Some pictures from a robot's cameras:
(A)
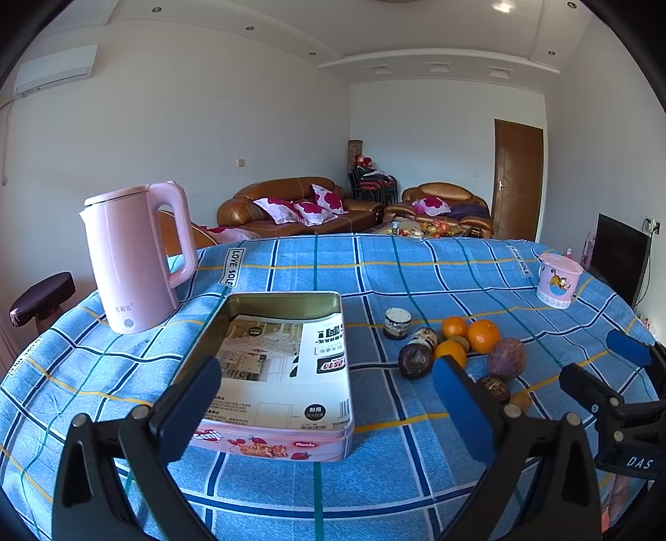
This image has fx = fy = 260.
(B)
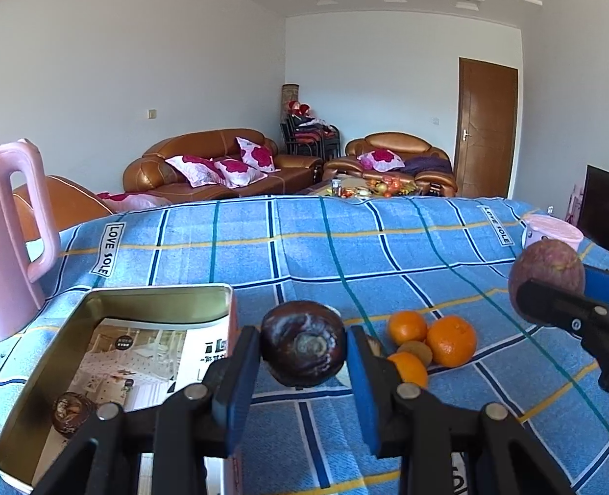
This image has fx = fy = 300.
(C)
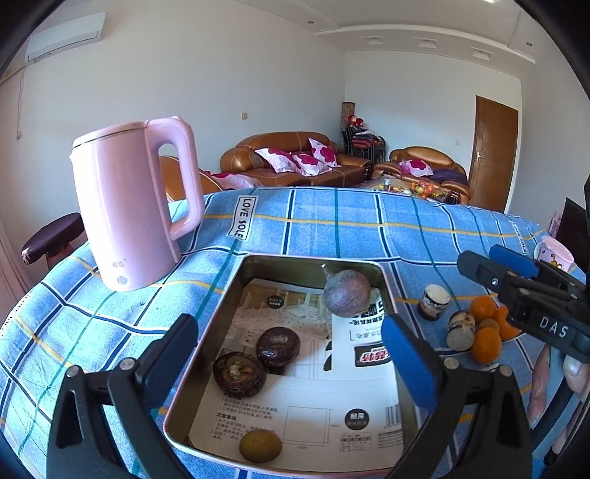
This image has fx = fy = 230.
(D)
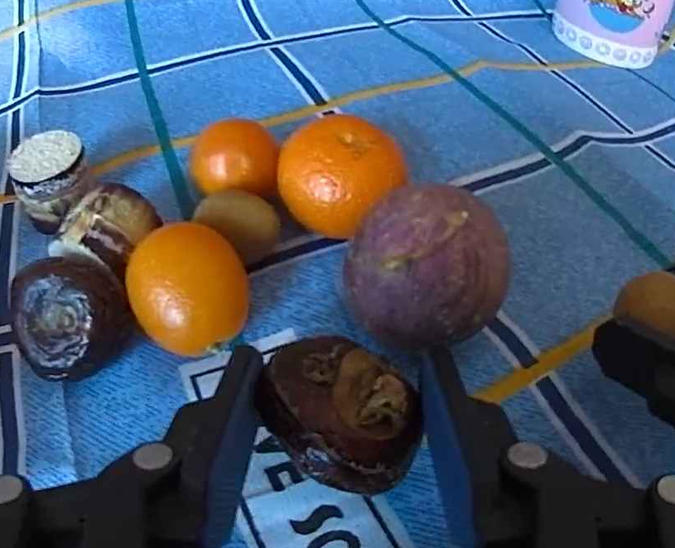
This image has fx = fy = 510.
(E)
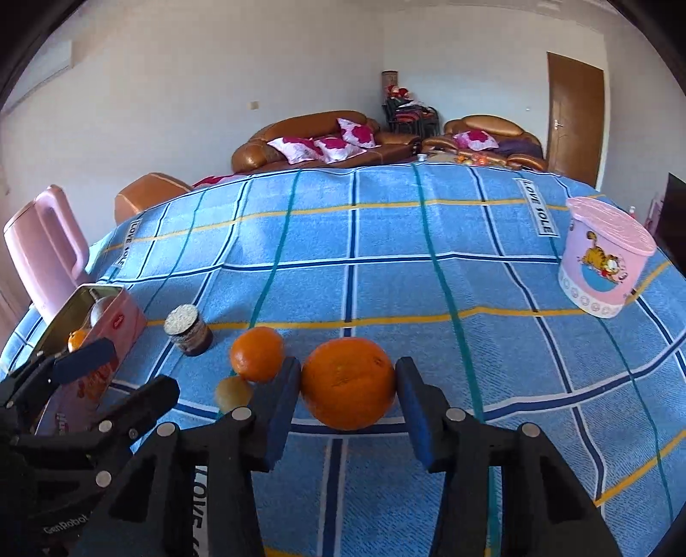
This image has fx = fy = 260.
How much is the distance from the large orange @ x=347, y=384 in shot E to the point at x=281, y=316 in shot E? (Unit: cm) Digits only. 12
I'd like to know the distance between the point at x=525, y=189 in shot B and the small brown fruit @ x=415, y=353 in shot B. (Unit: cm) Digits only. 425
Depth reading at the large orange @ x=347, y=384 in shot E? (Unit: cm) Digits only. 11
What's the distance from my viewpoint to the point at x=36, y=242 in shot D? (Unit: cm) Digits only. 18
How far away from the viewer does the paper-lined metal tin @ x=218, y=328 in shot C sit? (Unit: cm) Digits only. 18
